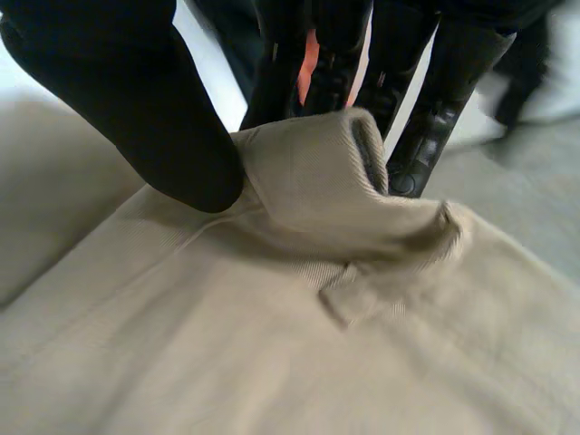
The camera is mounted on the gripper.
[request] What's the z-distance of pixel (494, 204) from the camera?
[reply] 70.4 cm.
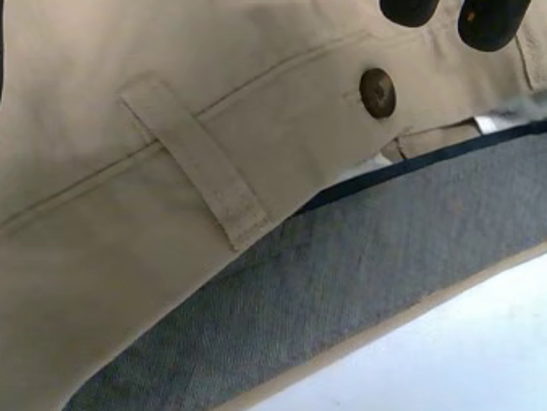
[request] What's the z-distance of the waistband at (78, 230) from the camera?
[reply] 15.8 cm.
